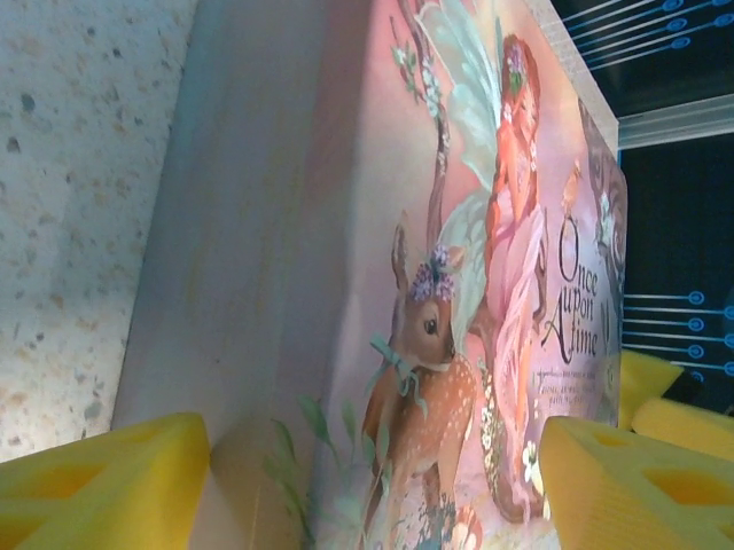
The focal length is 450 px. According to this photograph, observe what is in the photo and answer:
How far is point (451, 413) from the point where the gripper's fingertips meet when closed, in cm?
2.2

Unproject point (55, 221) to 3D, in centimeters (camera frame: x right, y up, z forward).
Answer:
(-8.3, 1.4, 11.8)

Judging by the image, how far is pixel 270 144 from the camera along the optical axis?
0.320 ft

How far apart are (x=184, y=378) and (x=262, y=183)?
49 millimetres

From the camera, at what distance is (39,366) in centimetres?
11.5

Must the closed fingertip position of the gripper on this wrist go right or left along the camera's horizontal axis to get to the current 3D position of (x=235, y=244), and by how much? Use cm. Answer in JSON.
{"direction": "left", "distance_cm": 3.1}

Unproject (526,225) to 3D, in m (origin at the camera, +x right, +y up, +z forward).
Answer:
(0.051, 0.016, 0.142)

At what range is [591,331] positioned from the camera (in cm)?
20.2

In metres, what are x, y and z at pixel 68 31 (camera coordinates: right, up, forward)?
(-0.081, 0.066, 0.120)

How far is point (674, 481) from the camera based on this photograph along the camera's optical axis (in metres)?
0.069

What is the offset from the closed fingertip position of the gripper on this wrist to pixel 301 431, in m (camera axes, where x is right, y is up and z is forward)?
(-0.012, 0.008, -0.017)

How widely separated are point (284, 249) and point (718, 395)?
2.335 ft

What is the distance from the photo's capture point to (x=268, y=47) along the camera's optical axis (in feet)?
0.347

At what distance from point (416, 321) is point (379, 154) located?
3.5 centimetres

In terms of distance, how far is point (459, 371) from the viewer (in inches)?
4.22

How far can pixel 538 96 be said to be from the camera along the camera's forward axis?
0.492 feet

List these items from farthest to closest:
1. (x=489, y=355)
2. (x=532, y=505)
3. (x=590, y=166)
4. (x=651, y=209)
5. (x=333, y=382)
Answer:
(x=651, y=209)
(x=590, y=166)
(x=532, y=505)
(x=489, y=355)
(x=333, y=382)

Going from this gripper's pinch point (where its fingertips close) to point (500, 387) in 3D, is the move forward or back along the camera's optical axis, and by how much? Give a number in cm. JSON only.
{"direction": "forward", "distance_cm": 3.4}

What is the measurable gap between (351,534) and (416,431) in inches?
0.94

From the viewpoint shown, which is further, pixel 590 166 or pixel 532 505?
pixel 590 166

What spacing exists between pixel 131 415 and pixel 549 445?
10.6cm

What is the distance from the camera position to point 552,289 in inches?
6.36

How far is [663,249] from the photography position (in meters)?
0.648

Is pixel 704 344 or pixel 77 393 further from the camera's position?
pixel 704 344

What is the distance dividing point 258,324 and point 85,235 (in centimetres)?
7.0

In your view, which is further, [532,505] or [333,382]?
[532,505]

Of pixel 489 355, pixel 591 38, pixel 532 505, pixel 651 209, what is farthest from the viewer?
pixel 651 209
